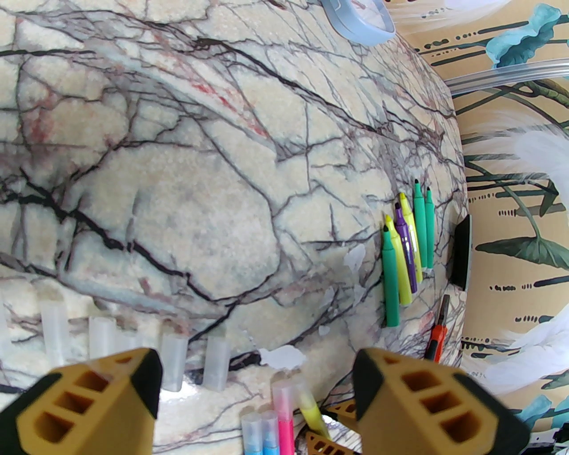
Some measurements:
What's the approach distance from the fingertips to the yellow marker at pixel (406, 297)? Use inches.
Roughly 6.5 inches.
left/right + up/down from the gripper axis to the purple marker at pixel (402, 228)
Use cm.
The gripper should go 17.8 centimetres right and 6.8 centimetres down.
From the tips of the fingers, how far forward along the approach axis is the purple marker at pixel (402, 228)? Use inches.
That'd be 8.0 inches.
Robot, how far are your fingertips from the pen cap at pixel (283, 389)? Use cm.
Around 15.0 centimetres, I'd say.
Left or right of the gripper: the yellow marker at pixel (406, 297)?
Hmm, right.
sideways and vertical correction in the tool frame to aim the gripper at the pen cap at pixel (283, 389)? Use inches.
Aligning the claw with the pen cap at pixel (283, 389) in the end effector's frame takes 1.1 inches right and 5.3 inches down.
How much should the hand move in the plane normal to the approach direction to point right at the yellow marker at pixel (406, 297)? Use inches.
Aligning the claw with the yellow marker at pixel (406, 297) in the gripper's own frame takes 7.5 inches right and 5.7 inches down.
